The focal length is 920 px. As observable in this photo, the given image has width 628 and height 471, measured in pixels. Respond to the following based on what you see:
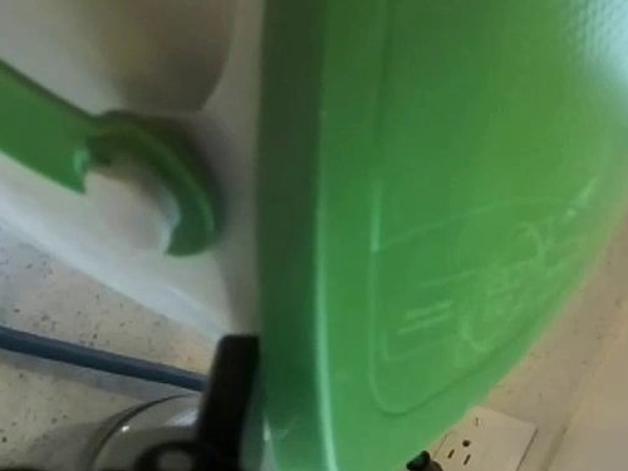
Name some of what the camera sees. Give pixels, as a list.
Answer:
- lid (456,220)

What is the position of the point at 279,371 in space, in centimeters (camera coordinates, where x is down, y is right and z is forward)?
(2.1, -0.5, 14.3)

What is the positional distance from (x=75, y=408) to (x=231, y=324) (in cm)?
26.6

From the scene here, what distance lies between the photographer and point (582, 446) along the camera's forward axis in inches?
25.13

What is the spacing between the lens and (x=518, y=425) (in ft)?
2.124

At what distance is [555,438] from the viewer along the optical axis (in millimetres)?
644

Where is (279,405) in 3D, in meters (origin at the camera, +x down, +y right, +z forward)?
(0.027, -0.005, 0.146)

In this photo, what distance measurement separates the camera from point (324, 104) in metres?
0.120

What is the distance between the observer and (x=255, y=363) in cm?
14.2

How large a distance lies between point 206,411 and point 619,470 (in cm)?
55.6

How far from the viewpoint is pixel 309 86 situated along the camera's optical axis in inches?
4.69

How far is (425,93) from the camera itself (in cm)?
13.4

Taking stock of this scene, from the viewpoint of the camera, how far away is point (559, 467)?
63.2 cm

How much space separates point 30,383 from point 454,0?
291 millimetres

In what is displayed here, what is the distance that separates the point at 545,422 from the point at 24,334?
413mm
